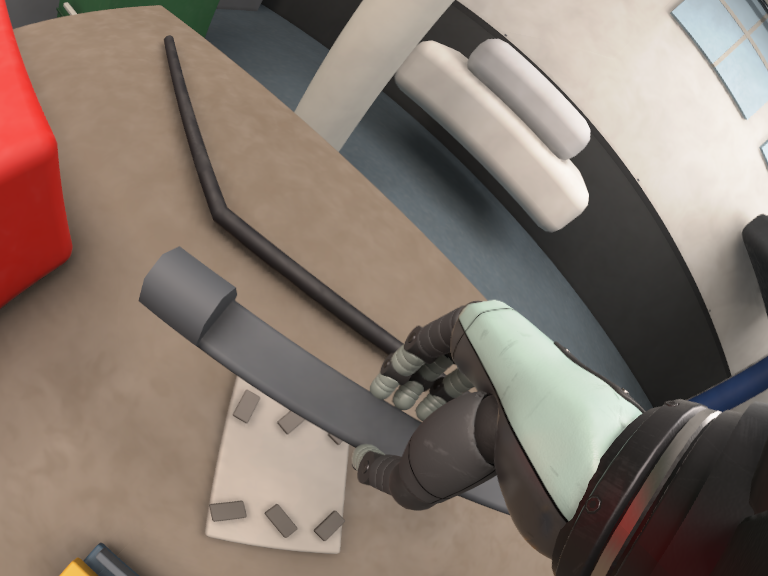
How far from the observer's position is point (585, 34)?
2033 mm

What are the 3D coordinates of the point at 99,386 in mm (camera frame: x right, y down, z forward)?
(-254, 88, 219)

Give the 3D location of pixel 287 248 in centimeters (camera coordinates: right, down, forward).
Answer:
(-12.6, -5.1, 42.8)

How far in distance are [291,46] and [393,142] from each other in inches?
61.11

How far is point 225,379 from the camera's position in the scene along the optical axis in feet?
0.982

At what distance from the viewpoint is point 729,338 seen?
256.4 centimetres

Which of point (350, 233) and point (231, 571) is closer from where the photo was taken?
point (231, 571)

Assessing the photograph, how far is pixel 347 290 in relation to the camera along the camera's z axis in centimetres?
45.1

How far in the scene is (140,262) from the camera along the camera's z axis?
29.9cm

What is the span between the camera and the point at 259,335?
0.173 meters

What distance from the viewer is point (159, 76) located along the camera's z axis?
1.451ft

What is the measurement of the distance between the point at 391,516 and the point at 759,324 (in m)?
4.928

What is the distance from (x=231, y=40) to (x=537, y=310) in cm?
344.5

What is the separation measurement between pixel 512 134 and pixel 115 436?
2.224m

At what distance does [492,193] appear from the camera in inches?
129.51

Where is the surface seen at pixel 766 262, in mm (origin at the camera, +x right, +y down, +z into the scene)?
(3199, -213, 1514)

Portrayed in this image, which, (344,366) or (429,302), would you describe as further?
(429,302)

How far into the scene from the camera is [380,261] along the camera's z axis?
1.702 ft

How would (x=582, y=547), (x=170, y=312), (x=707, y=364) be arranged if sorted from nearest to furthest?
(x=582, y=547) < (x=170, y=312) < (x=707, y=364)

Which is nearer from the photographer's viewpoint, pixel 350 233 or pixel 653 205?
pixel 350 233

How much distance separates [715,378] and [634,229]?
2.596 metres

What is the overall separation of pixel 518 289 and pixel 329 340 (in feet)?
7.851

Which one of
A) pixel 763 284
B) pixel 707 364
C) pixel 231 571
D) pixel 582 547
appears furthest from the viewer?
pixel 707 364
